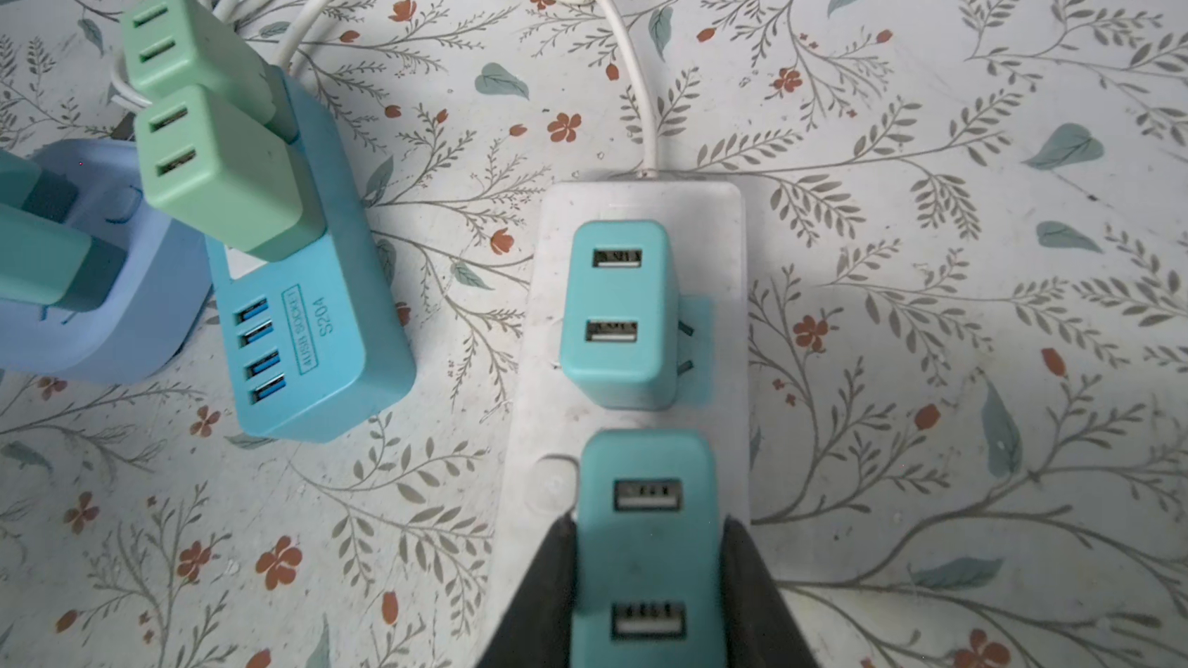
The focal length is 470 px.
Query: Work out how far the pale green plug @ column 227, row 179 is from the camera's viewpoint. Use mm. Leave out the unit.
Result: 148
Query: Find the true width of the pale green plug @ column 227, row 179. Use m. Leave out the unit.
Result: 0.041
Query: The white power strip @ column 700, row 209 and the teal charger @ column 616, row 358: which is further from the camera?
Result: white power strip
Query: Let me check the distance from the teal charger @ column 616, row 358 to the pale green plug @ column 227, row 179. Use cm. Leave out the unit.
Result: 13.8
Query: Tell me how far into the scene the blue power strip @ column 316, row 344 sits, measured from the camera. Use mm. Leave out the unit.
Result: 172
